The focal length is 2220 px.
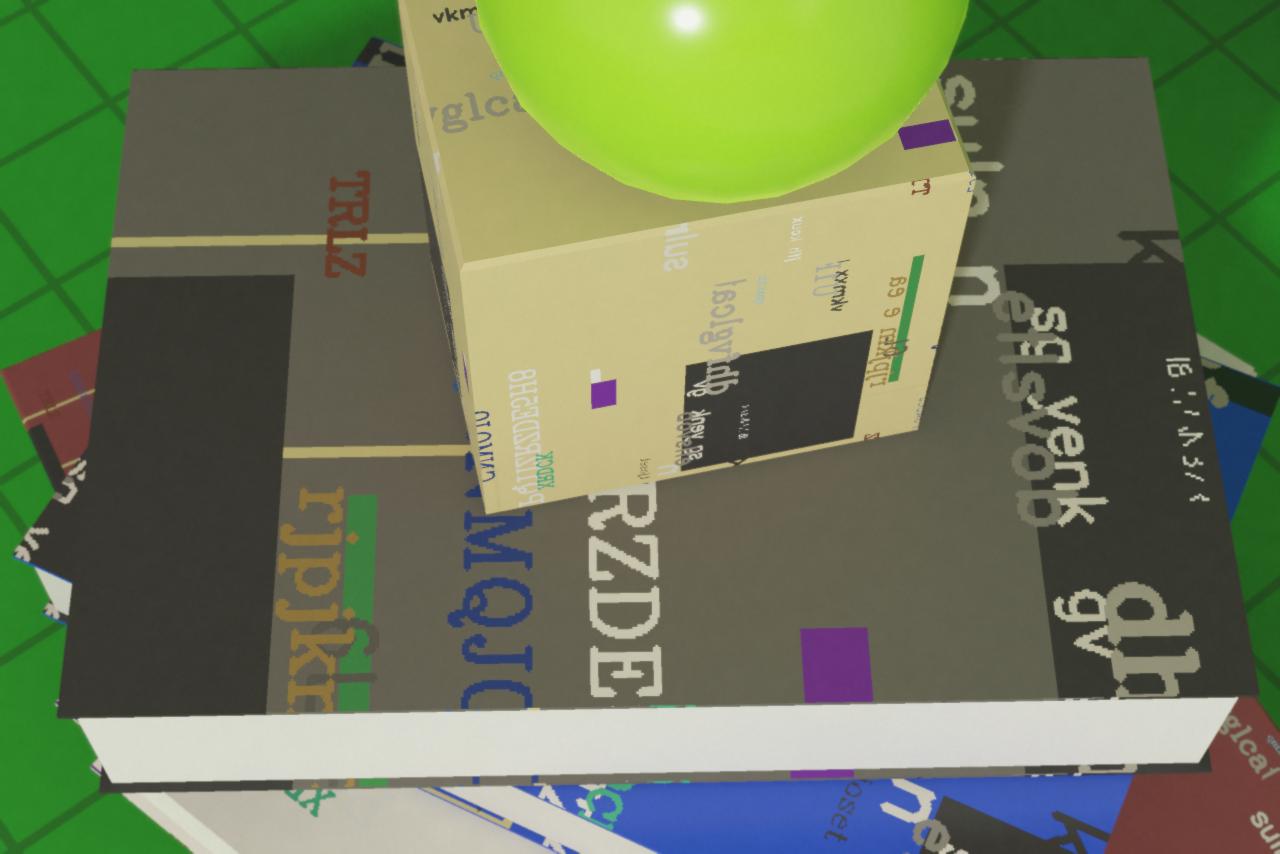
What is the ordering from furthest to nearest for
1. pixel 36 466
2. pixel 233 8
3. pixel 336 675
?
pixel 233 8 > pixel 36 466 > pixel 336 675

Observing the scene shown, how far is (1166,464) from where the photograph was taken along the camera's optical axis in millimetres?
354

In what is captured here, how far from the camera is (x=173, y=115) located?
0.387 m

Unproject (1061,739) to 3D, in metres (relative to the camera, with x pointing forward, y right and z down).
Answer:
(0.351, 0.067, 0.049)

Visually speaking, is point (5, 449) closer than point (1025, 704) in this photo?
No

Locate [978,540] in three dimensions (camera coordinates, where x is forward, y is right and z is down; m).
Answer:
(0.346, 0.053, 0.018)

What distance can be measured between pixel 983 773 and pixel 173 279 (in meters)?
0.156

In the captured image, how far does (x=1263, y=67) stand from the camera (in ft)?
1.978

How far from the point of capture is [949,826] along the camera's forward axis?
35.7 centimetres

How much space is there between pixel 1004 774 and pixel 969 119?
11.4cm

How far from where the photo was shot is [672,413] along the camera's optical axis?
1.092ft

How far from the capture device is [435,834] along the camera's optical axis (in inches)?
14.97

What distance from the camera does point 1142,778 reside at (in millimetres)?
420

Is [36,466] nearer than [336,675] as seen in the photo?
No

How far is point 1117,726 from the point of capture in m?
0.347

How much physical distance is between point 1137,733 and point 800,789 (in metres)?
0.054

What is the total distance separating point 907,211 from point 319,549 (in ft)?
0.355
